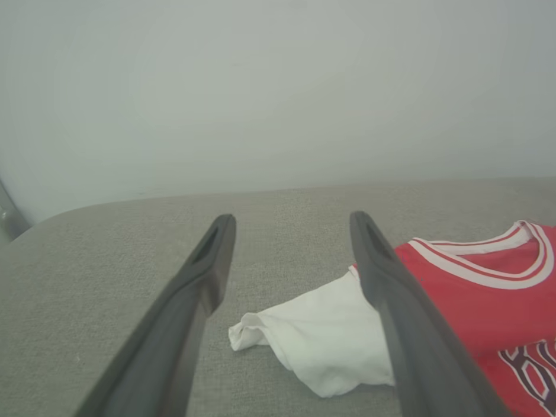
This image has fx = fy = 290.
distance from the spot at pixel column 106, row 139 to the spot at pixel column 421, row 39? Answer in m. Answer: 0.642
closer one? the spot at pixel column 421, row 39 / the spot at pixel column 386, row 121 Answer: spot at pixel column 421, row 39
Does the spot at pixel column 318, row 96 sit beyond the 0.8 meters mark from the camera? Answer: no
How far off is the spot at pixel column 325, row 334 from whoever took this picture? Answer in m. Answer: 0.187
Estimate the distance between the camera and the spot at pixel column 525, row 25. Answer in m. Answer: 0.482
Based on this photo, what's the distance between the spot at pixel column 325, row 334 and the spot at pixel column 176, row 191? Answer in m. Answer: 0.557
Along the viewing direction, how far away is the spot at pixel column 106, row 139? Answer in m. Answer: 0.604
